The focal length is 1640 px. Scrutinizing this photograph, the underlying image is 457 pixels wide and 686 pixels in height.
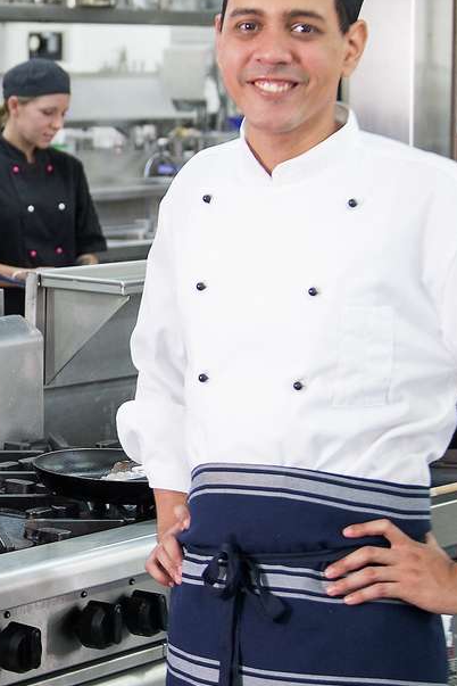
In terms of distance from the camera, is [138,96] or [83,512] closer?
[83,512]

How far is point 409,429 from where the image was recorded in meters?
1.76

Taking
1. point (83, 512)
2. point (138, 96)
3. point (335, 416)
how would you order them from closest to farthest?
1. point (335, 416)
2. point (83, 512)
3. point (138, 96)

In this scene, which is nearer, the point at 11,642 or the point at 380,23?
the point at 11,642

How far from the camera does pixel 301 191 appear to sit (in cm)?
181

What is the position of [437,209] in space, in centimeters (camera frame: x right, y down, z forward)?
(22, -14, 173)

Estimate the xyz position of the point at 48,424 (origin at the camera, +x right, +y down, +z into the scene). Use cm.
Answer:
(-36, 17, 332)

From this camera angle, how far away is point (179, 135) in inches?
319

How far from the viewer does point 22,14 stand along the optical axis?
21.8ft

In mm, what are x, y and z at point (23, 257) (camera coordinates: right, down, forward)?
(-598, -249, 4787)

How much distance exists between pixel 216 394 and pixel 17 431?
141cm

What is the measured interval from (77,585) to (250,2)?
100 cm

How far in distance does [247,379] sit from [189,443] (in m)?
0.16

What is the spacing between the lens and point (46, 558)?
2396mm

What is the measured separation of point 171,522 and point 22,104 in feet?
9.35

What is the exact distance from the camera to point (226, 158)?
192cm

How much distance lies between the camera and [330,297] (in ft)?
5.77

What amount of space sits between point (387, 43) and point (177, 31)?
16.8 ft

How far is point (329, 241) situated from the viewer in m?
1.78

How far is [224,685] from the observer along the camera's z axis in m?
1.81

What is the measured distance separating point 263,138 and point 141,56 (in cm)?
761

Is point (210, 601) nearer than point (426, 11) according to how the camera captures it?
Yes

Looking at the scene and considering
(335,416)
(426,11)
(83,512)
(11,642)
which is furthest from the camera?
(426,11)
